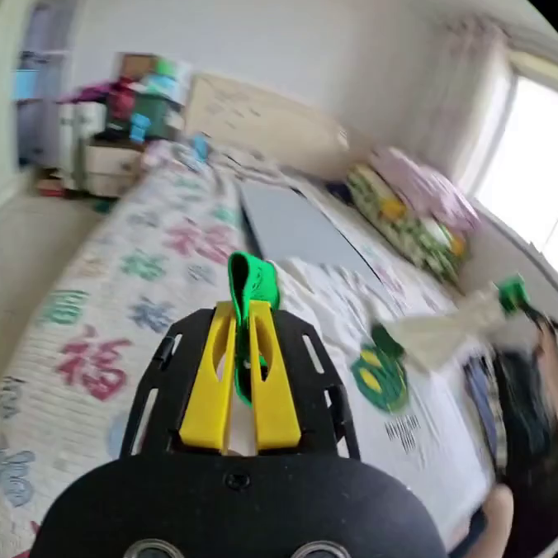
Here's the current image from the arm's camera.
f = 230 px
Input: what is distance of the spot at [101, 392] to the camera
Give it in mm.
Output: 312
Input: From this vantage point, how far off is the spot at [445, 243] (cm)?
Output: 167.7
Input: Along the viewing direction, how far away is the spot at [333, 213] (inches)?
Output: 73.3
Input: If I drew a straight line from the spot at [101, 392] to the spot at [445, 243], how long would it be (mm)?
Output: 2248
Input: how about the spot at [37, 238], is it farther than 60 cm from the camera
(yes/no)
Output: yes
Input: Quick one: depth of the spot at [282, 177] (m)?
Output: 2.174
